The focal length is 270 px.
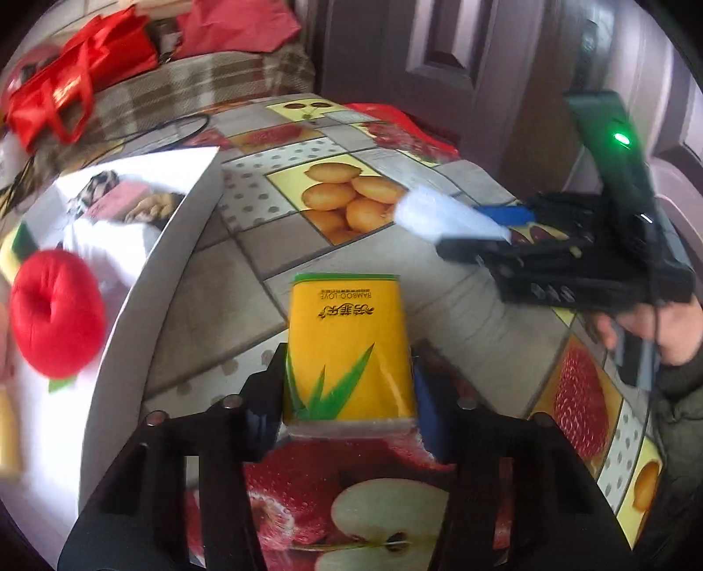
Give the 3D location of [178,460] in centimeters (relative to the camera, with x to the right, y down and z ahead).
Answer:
(-5.1, 5.2, 5.7)

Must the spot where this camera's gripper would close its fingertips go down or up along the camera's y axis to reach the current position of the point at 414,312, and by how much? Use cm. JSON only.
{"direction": "up", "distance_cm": 2.1}

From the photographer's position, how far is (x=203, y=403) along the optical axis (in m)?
0.104

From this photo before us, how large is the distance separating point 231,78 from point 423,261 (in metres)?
0.593

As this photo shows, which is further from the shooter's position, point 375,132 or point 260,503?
point 375,132

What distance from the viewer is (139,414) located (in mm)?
91

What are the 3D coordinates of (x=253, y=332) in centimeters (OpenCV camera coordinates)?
(-4.8, 2.3, 13.2)

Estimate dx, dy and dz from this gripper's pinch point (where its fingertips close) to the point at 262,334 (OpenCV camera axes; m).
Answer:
(-0.043, -0.011, 0.002)

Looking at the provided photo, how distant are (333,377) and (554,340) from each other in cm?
15.6

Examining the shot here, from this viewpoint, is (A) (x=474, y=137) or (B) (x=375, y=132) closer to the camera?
(B) (x=375, y=132)

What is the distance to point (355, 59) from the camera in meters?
0.540

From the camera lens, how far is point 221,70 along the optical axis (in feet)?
1.309

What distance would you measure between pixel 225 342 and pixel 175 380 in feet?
0.110

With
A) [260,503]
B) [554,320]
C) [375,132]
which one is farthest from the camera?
[375,132]

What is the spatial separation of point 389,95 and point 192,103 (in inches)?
20.49

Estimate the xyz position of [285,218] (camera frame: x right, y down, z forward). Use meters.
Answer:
(-0.046, -0.052, 0.195)

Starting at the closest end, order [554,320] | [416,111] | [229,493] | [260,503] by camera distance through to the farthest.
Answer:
[229,493] < [260,503] < [554,320] < [416,111]

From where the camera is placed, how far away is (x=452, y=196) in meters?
0.237

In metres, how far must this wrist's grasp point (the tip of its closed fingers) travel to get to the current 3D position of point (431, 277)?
0.079

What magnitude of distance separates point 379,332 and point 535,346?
116 millimetres

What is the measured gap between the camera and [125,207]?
0.142m

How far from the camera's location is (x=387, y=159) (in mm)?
272

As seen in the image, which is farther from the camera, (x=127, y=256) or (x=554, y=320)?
(x=554, y=320)

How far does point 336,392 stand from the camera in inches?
3.58

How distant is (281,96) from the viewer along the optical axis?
1.461ft

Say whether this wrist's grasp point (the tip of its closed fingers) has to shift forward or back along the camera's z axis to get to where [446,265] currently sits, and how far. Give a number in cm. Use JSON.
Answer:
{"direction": "forward", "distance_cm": 4.8}

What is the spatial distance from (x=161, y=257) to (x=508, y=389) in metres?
0.196
